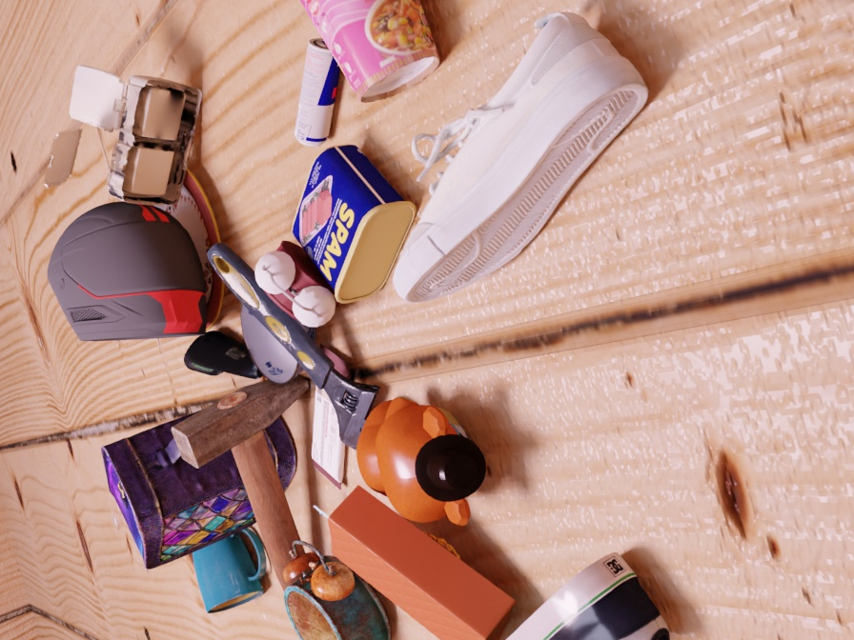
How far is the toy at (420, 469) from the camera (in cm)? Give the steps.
Edge pixels: (358, 436), (482, 484)
Physical span ≈ 11.6 cm
Apparent span = √((482 − 358)² + (484 − 436)²) = 133 px
Focal length ≈ 870 px
Depth = focal length × physical span / apparent span = 870 × 11.6 / 133 = 75.9 cm
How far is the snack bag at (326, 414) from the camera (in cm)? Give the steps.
Edge pixels: (335, 352), (327, 479)
Physical span ≈ 13.7 cm
Apparent span = √((335 − 327)² + (479 − 352)²) = 127 px
Depth = focal length × physical span / apparent span = 870 × 13.7 / 127 = 93.9 cm
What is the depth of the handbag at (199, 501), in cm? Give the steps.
Edge pixels: (120, 510), (293, 441)
Physical span ≈ 22.6 cm
Apparent span = √((293 − 120)² + (510 − 441)²) = 186 px
Depth = focal length × physical span / apparent span = 870 × 22.6 / 186 = 105.7 cm
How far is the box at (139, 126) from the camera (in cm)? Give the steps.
Edge pixels: (51, 147), (187, 175)
Physical span ≈ 15.8 cm
Apparent span = √((187 − 51)² + (175 − 147)²) = 139 px
Depth = focal length × physical span / apparent span = 870 × 15.8 / 139 = 98.9 cm
